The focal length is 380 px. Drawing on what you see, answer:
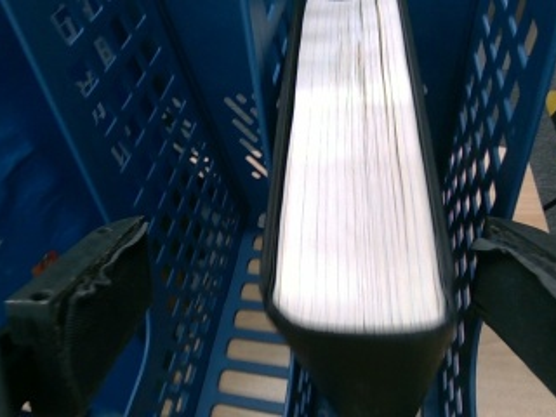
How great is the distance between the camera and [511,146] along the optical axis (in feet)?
0.411

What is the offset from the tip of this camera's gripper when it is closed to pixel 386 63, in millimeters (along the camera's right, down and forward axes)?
(26, -53, 9)

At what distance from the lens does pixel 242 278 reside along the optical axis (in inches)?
12.54

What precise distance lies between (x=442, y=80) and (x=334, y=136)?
138mm

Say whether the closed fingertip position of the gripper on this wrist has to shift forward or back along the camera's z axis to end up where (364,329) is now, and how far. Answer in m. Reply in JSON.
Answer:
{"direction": "back", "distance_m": 0.041}

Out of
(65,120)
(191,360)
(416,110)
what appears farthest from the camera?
(191,360)

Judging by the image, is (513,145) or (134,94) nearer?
(513,145)

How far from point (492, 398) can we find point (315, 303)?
0.228 meters

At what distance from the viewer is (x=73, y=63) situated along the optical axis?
0.150m

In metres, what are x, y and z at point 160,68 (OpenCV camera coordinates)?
(-0.065, -0.078, 0.209)

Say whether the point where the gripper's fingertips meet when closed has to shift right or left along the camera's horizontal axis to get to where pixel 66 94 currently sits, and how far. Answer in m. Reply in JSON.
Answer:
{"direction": "left", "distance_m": 0.092}

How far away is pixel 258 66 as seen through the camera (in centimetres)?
11.6

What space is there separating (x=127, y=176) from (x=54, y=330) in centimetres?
13.6

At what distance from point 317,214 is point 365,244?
1.4 centimetres

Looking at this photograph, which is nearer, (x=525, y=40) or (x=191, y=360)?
(x=525, y=40)

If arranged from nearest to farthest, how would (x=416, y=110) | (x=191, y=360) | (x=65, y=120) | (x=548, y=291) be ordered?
(x=548, y=291)
(x=416, y=110)
(x=65, y=120)
(x=191, y=360)

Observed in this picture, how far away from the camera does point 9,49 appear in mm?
153

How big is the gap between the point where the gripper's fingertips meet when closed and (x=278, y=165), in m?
0.022

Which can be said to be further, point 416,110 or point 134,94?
point 134,94

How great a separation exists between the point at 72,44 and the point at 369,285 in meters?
0.149

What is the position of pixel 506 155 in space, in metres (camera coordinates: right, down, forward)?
(0.080, -0.018, 0.131)

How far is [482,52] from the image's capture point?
0.166m

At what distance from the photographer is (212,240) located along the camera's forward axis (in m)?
0.284

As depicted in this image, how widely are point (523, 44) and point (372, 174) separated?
7.2 cm

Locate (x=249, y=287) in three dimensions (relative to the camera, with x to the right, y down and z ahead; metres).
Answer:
(-0.024, 0.066, 0.316)

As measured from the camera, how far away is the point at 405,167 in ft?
0.307

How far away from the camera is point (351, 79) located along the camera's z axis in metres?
0.120
